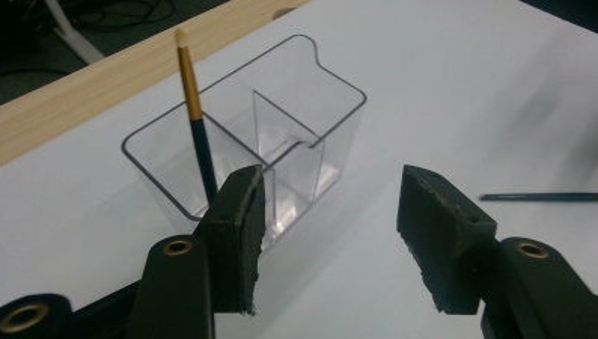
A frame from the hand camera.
Find the real distance, not the image one, between the surface at <113, 3> and the standing brush @ <198, 125>.
1.734 m

I want to know how far the organizer @ <339, 86> is from the camera.
0.210 m

camera to the standing brush @ <198, 125> distance pls
0.170 m

how far apart the surface at <362, 137> and the organizer @ <339, 86>
0.094 m

